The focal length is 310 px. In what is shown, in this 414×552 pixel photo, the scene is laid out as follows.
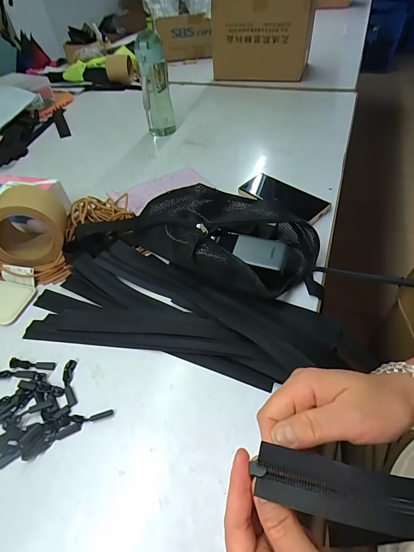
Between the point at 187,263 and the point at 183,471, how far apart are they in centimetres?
27.1

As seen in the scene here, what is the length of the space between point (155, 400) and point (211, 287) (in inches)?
6.66

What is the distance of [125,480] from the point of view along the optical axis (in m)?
0.30

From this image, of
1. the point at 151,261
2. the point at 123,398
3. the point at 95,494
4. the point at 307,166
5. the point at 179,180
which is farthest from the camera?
the point at 307,166

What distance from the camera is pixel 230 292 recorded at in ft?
1.43

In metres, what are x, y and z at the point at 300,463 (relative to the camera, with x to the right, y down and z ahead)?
(0.060, 0.120, 0.199)

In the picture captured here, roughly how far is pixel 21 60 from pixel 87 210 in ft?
6.01

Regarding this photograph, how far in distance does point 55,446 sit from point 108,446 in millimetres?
56

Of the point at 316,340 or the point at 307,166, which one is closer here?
the point at 316,340

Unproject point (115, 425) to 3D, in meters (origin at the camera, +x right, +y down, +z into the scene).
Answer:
(-0.100, 0.163, 0.336)

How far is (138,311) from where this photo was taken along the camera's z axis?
0.42 meters

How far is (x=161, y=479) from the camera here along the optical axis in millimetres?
301

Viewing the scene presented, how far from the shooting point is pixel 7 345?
409mm

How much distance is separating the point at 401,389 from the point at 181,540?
0.741 feet

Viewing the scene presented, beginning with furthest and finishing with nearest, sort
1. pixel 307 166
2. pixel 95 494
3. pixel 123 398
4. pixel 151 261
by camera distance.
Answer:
1. pixel 307 166
2. pixel 151 261
3. pixel 123 398
4. pixel 95 494

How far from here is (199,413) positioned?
34.0cm

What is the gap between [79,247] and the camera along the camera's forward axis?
477 millimetres

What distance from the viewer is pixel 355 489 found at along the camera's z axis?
191mm

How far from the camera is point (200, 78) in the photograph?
1.06 meters

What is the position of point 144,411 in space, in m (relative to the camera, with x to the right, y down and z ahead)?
(-0.070, 0.151, 0.346)

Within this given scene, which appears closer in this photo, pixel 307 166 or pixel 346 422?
pixel 346 422

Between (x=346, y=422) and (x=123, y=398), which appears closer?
(x=346, y=422)

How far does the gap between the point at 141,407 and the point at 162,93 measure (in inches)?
27.45
